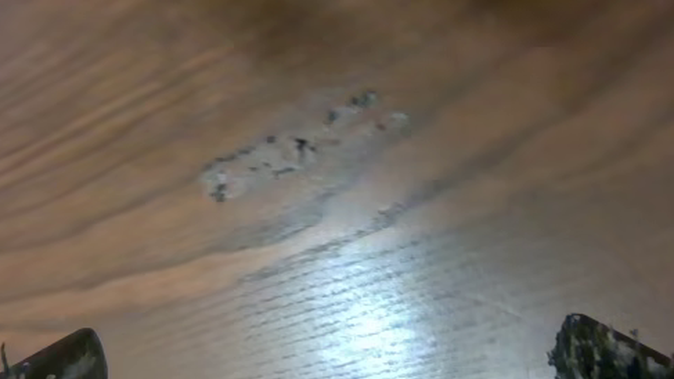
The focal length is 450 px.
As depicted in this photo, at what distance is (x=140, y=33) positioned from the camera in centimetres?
16.3

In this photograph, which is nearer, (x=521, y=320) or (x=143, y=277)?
(x=521, y=320)

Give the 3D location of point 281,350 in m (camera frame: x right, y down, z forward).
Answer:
(-0.025, 0.072, 0.196)

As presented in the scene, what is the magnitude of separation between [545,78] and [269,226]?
0.111 m

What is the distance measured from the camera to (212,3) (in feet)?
0.511

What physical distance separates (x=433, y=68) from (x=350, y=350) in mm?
119

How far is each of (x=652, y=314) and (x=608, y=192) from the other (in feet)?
0.169

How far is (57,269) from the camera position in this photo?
0.202 m

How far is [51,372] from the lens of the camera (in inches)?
2.89

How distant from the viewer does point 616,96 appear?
0.480ft

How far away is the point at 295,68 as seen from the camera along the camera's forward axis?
0.158 m

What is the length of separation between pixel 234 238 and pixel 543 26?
13.4 centimetres

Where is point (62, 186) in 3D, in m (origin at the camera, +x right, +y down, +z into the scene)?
(-0.118, -0.002, 0.187)

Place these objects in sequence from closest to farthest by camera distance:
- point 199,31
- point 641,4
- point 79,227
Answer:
1. point 641,4
2. point 199,31
3. point 79,227

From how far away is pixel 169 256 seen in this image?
0.624ft

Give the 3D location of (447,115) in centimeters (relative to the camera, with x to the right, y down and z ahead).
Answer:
(3.8, -2.5, 15.6)

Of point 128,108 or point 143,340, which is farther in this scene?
point 143,340

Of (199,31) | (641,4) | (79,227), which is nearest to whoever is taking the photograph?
(641,4)

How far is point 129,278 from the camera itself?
19.7 cm

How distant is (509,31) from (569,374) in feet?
0.339

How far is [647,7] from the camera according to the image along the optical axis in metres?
0.138

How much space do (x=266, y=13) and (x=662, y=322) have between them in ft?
0.594

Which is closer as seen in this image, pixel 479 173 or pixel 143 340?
pixel 479 173
